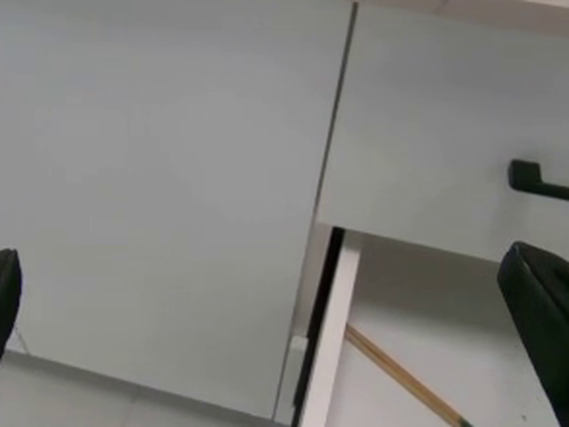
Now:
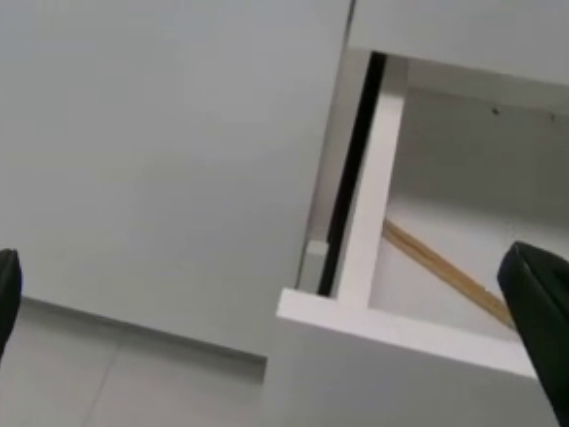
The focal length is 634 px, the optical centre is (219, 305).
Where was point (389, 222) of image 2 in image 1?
[355, 328]
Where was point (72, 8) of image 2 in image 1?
[108, 182]
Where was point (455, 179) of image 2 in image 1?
[410, 288]
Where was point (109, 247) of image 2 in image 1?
[129, 331]
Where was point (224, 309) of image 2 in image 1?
[224, 379]
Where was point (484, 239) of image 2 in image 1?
[430, 342]
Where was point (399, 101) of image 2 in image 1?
[356, 255]
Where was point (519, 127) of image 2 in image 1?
hidden
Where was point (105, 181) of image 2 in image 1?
[128, 288]
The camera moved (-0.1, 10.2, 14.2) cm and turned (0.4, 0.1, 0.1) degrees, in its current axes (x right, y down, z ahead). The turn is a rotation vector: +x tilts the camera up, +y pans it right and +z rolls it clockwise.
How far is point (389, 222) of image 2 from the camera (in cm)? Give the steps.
In image 1: (355, 328)
Lens distortion: small
Corrected for the turn = (355, 328) rotated by (-0.4, -0.1, -0.1) degrees = (354, 332)
Disparity in y = 332 - 222 = 110 px
Pixels from centre = 332 - 305 = 27 px
Depth = (focal length * move down - pixels from centre * move ahead) / disparity = (634 * 10.2 - 27 * 14.2) / 110 = (6466.8 - 383.4) / 110 = 6083.4 / 110 = 55.3 cm
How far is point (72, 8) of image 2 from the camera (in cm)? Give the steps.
In image 1: (108, 182)
Lens distortion: small
Corrected for the turn = (108, 182) rotated by (-0.4, -0.1, -0.1) degrees = (107, 187)
Disparity in y = 187 - 8 = 179 px
Pixels from centre = 187 - 305 = -118 px
Depth = (focal length * move down - pixels from centre * move ahead) / disparity = (634 * 10.2 - (-118) * 14.2) / 179 = (6466.8 - (-1675.6)) / 179 = 8142.4 / 179 = 45.5 cm
